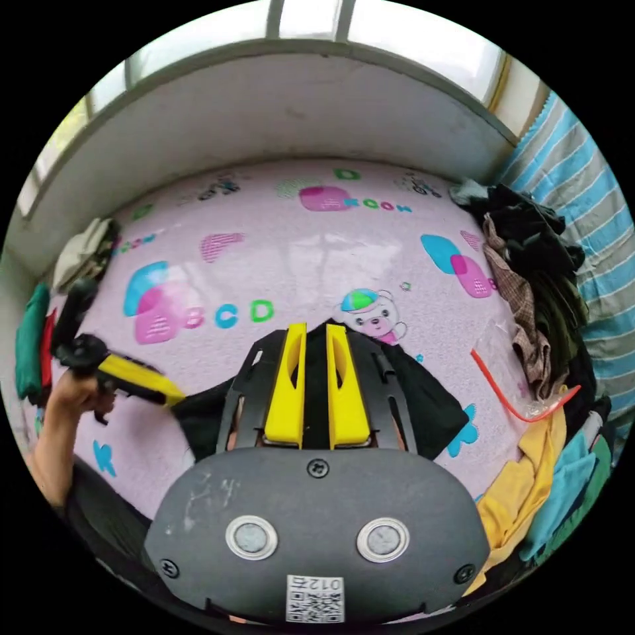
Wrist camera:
Report the depth value at pixel x=252, y=305. 34.7 centimetres
Along the optical axis, what's the offset from pixel x=384, y=262 to pixel x=348, y=166? 19.9 centimetres
How far is pixel x=237, y=291 away from pixel x=484, y=293? 67.0 centimetres
Determine whether pixel x=254, y=337 is positioned farther from the camera than pixel x=484, y=293. no
depth from camera for pixel x=448, y=303 39.1 centimetres
Give the depth of pixel x=237, y=291 relative to the camera. 35.6 centimetres
Pixel x=254, y=337 from pixel x=252, y=305, distance? 6.6 centimetres
